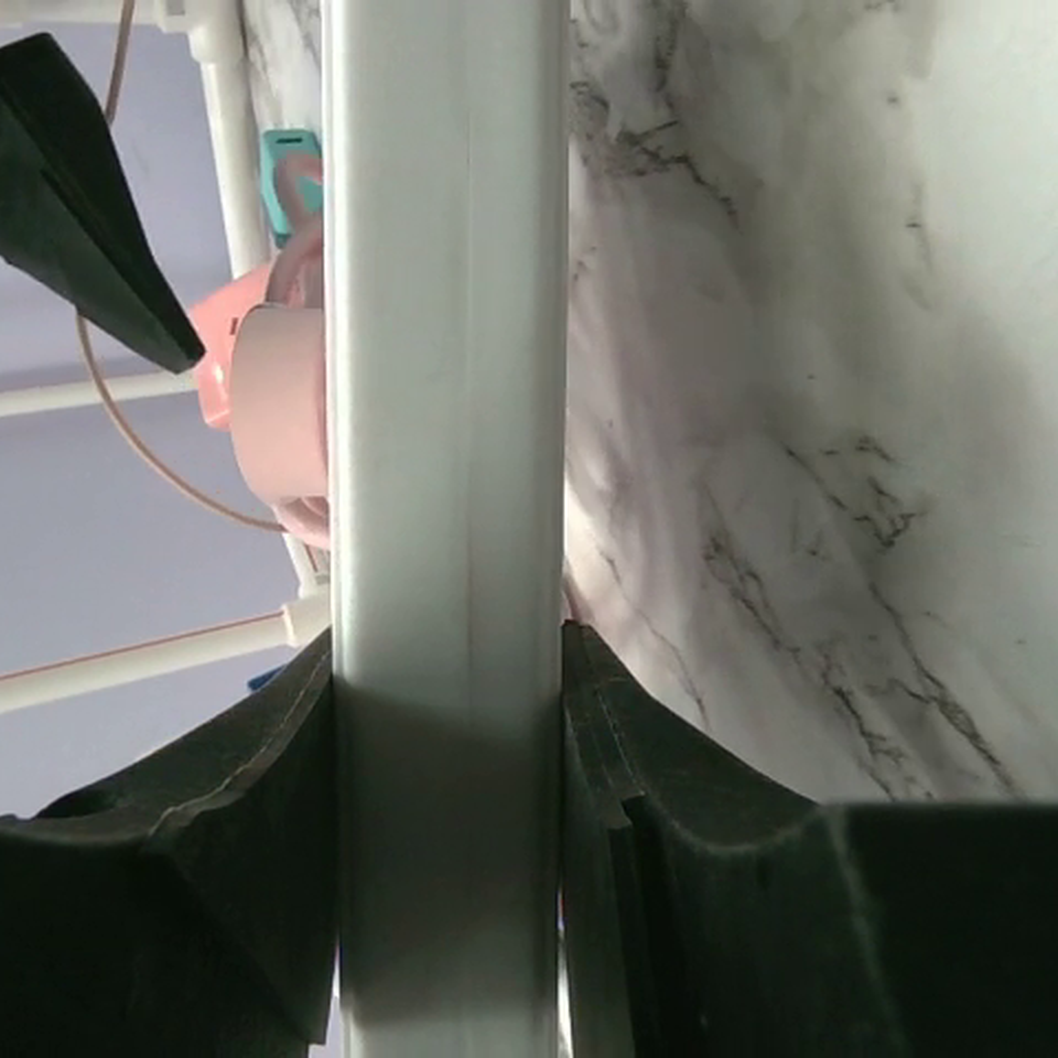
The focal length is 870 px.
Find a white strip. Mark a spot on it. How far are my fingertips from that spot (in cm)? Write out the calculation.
Where the fingertips would meet: at (467, 648), depth ≈ 14.9 cm
White strip: at (446, 89), depth ≈ 10.2 cm
Ahead = object depth - fingertip depth = 10.2 - 14.9 = -4.7 cm
Right of the fingertips ≈ 0.0 cm
Down from the fingertips ≈ -7.2 cm
Total distance = sqrt(ahead^2 + right^2 + down^2) = sqrt((-4.7)^2 + 0.0^2 + (-7.2)^2) = 8.6 cm
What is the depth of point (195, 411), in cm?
90.9
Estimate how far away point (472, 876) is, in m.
0.11
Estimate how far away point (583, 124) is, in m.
0.19
